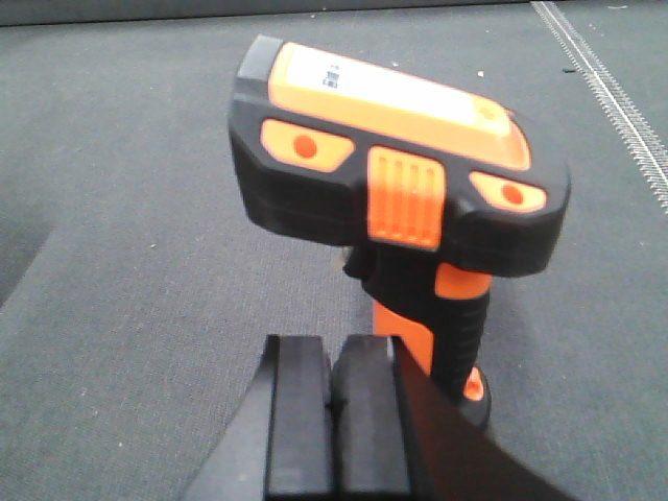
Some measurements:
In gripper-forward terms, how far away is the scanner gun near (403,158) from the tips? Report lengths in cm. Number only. 3.5
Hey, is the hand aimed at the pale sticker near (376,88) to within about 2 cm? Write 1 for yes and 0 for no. 0
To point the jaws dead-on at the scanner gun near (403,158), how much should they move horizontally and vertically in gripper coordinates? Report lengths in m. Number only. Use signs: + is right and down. [0.018, -0.041]
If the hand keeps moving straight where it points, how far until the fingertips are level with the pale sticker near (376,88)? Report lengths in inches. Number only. 2.2
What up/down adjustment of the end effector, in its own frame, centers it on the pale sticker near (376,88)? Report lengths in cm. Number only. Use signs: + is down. -5.7
